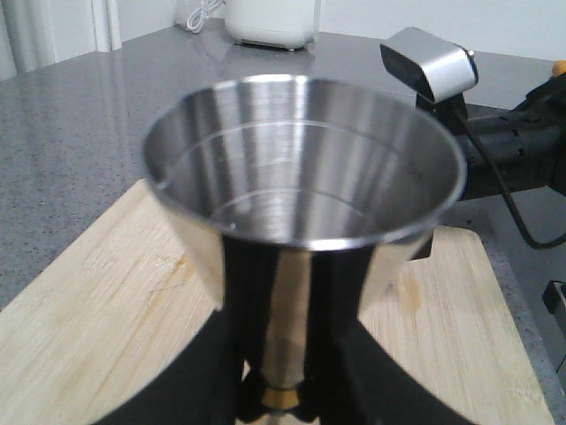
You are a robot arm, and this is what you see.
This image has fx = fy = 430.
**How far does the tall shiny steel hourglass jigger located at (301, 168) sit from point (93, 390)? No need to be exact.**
6 in

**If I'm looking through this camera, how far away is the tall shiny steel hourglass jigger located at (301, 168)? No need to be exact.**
4 in

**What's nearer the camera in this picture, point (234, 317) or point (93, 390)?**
point (234, 317)

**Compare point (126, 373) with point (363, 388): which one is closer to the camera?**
point (363, 388)

